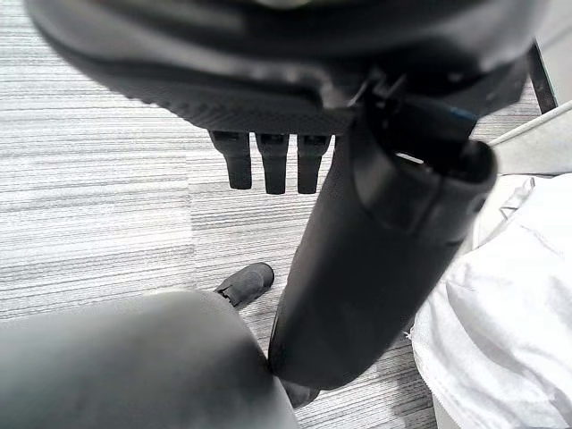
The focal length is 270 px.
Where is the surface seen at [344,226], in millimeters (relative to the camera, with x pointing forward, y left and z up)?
(61, -10, 0)

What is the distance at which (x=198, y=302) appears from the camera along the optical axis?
11.6 centimetres

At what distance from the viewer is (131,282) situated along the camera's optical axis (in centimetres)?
53.2

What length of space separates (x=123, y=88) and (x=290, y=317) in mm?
75

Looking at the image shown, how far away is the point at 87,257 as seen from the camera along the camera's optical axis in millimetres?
523

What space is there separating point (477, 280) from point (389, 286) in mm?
305

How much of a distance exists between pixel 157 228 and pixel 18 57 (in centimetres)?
45.8

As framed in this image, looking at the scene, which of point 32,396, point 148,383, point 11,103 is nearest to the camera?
point 32,396

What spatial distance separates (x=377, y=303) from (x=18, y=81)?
32.10 inches

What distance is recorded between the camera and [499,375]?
279 millimetres

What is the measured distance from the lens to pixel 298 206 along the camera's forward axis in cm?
62.5

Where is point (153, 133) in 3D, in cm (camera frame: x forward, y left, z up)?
(58.3, 31.3, 19.7)

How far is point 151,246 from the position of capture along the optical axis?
21.61 inches

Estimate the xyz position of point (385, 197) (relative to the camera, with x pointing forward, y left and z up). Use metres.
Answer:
(0.053, -0.017, 0.005)

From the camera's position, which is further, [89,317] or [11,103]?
[11,103]

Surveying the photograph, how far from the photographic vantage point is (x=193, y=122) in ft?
0.238

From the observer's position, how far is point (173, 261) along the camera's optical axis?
0.553 meters

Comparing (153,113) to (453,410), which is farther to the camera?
(153,113)

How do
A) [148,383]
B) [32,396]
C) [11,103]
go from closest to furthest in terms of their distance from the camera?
[32,396]
[148,383]
[11,103]

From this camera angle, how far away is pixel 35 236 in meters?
0.510

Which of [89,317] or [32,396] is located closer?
[32,396]

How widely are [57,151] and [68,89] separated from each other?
0.446 feet

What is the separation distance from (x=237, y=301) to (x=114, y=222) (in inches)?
11.57
